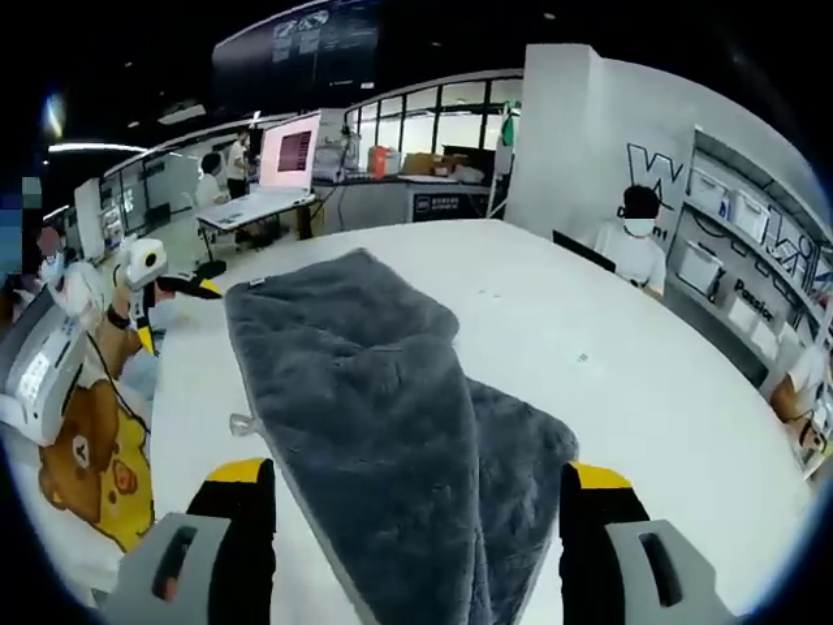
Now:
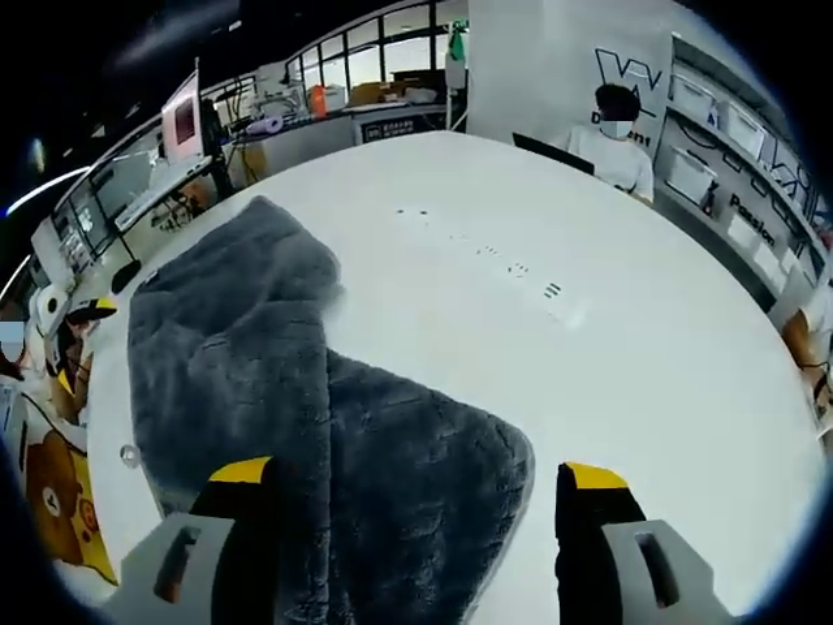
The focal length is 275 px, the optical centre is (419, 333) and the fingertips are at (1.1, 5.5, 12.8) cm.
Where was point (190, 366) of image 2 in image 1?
[346, 363]
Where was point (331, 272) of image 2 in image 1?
[454, 323]
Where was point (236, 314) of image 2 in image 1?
[377, 337]
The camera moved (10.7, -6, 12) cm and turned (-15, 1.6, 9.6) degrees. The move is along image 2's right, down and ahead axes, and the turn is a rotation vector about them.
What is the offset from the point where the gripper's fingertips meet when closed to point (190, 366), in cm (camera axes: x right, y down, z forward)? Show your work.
Match in image 1: (346, 363)
Lens distortion: too large to triangulate
Estimated depth ≈ 19.1 cm
Right of the camera ≈ -21.5 cm
Down from the camera ≈ 3.1 cm
From the fingertips = (right, down, depth) - fingertips = (-21.5, 3.1, 19.1) - (1.1, 5.5, 12.8) = (-22.6, -2.4, 6.3) cm
Between the fingers? no
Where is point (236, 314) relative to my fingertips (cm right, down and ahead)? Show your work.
Match in image 1: (377, 337)
Lens distortion: too large to triangulate
Estimated depth ≈ 23.0 cm
Right of the camera ≈ -18.2 cm
Down from the camera ≈ -1.9 cm
From the fingertips = (right, down, depth) - fingertips = (-18.2, -1.9, 23.0) - (1.1, 5.5, 12.8) = (-19.3, -7.4, 10.2) cm
Between the fingers? no
